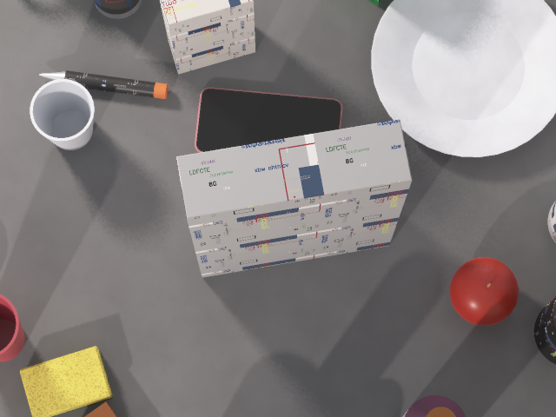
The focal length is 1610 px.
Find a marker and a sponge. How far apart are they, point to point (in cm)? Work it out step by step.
Marker: at (113, 83), depth ≈ 177.8 cm
Sponge: at (66, 383), depth ≈ 169.7 cm
Offset across the image ≈ 32.4 cm
Depth offset = 177.8 - 169.7 = 8.1 cm
Distance = √(offset across the image² + depth offset²) = √(32.4² + 8.1²) = 33.4 cm
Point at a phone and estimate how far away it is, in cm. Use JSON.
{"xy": [260, 117], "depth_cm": 177.8}
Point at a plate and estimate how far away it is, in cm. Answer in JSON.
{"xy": [467, 72], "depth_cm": 179.4}
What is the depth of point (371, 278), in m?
1.748
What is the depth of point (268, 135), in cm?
177.4
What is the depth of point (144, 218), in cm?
176.2
